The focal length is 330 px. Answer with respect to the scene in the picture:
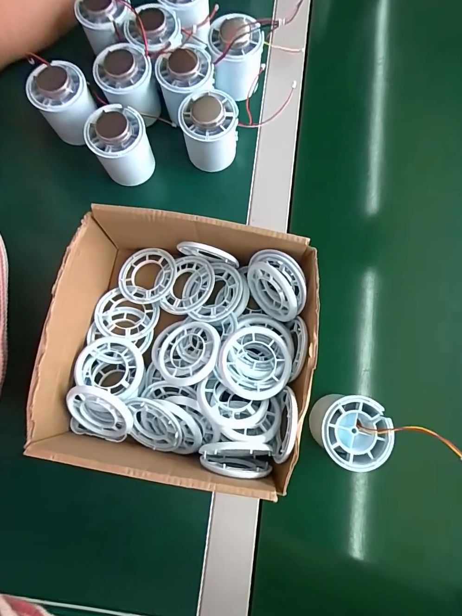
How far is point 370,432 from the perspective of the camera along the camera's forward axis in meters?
0.26

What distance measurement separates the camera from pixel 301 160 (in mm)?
1629

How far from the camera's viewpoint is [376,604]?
12.89 inches

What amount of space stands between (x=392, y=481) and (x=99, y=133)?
72.4 centimetres

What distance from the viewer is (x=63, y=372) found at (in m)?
0.28

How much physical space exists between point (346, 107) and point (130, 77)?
1.20 meters

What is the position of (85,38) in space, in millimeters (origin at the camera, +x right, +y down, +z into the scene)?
(-159, -295, 362)

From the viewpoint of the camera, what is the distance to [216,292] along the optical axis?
0.32 metres

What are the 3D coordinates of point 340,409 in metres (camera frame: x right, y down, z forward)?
(0.087, 0.081, 0.264)

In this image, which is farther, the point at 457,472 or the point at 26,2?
the point at 457,472

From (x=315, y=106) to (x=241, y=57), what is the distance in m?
1.17

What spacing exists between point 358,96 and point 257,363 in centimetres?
128.6

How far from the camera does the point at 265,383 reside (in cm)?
26.1

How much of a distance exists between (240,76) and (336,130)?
123.9 centimetres

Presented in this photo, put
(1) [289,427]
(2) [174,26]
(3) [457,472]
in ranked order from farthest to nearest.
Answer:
(3) [457,472], (2) [174,26], (1) [289,427]

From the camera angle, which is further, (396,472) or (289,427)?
(396,472)

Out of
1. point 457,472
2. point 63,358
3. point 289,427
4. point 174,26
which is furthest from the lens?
point 457,472

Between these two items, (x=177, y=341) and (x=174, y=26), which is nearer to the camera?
(x=177, y=341)

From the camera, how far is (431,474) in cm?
61.1

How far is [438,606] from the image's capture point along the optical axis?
33.0cm

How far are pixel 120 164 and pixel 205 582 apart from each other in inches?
14.32

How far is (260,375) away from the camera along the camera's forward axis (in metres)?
0.26

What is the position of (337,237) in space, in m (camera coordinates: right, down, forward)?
(0.605, -0.398, 1.876)
